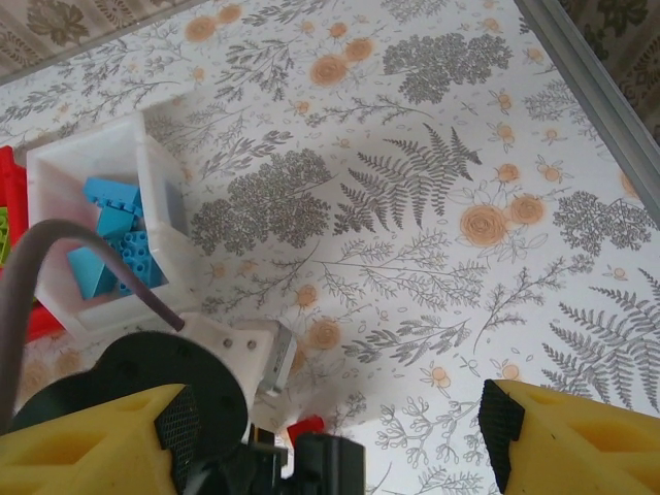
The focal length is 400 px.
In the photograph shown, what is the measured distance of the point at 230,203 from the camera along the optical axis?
0.417 metres

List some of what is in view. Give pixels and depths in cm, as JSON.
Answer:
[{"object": "white bin", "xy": [165, 205], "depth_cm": 36.8}]

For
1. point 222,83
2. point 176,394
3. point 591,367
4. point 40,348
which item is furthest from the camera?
point 222,83

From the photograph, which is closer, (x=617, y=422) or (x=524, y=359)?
(x=617, y=422)

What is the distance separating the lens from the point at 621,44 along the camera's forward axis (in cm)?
40.5

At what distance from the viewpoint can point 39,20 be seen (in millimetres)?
499

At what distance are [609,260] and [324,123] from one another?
297 mm

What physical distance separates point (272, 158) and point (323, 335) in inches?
7.53

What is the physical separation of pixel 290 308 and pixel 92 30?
470mm

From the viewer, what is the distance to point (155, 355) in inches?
5.67

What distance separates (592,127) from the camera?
0.377 m

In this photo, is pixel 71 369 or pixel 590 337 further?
pixel 71 369

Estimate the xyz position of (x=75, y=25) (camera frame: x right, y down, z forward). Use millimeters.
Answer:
(-334, -288, 517)

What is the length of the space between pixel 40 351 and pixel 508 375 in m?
0.448

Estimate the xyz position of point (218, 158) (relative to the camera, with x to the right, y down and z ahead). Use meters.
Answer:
(-0.124, -0.096, 0.435)

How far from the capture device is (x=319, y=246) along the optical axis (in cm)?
38.8

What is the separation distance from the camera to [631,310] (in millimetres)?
328

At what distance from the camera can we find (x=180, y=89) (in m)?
0.471
